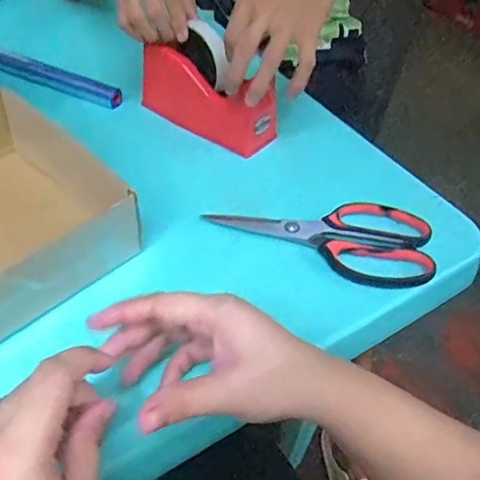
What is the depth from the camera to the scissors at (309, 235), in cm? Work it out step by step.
Edge pixels: (201, 215), (436, 268)
True span parallel to the image plane ≈ 22.5 cm
Apparent span = √((436 - 201)² + (268 - 215)²) = 241 px
Focal length ≈ 480 px
Distance = focal length × true span / apparent span = 480 × 22.5 / 241 = 44.8 cm
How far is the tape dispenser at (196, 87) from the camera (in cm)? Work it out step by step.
Edge pixels: (143, 48), (276, 126)
True span parallel to the image plane ≈ 17.0 cm
Apparent span = √((276 - 143)² + (126 - 48)²) = 154 px
Distance = focal length × true span / apparent span = 480 × 17.0 / 154 = 53.0 cm
